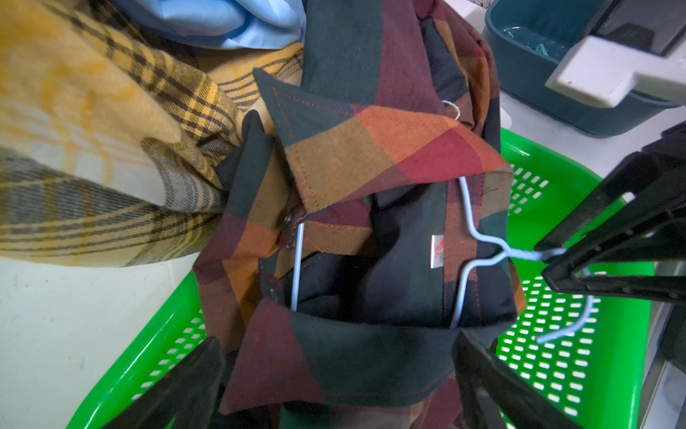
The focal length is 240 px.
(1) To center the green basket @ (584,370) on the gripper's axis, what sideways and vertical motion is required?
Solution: 0.151 m to the right, then 0.060 m down
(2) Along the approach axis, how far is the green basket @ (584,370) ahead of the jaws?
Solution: 0.028 m
